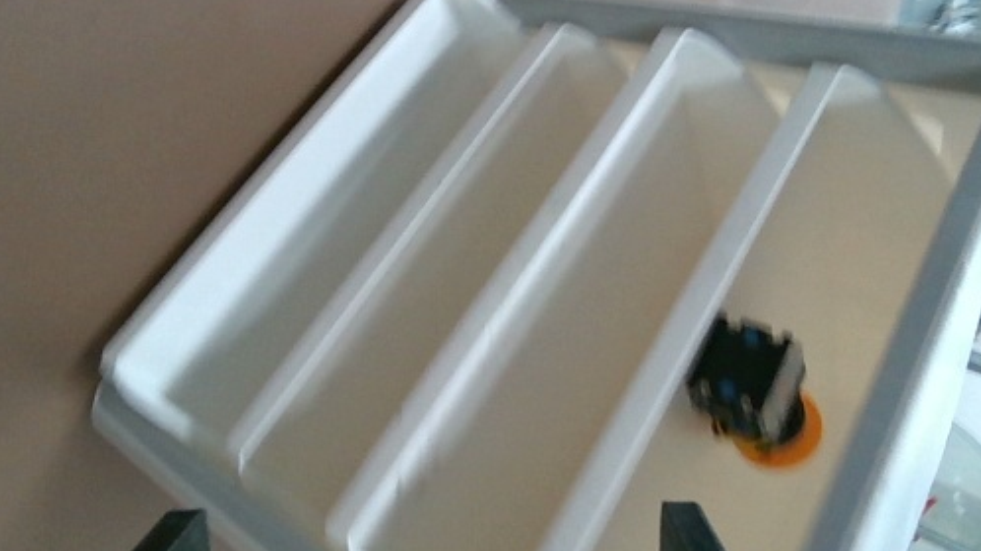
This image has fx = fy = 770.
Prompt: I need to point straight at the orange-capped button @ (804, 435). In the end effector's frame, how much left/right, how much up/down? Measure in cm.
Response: 14.1 cm right, then 3.4 cm down.

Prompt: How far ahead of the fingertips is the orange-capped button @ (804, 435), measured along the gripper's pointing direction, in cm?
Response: About 14.6 cm.

